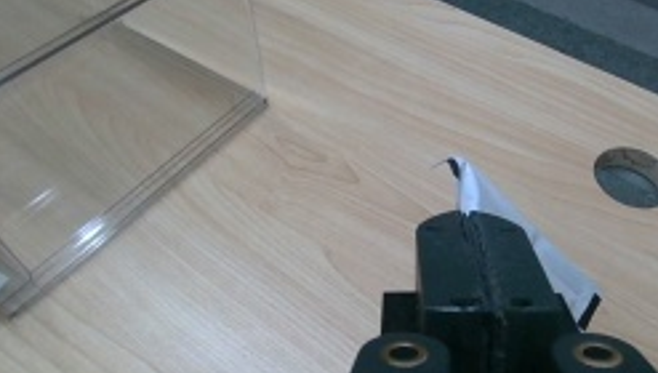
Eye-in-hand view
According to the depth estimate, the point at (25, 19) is 41.0 cm from the camera.
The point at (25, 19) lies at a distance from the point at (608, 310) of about 39.9 cm.
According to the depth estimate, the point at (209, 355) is 27.9 cm from the camera.
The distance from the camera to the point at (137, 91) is 29.6 cm.
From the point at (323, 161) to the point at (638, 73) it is 124.5 cm.
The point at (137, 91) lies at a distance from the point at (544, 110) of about 24.7 cm.
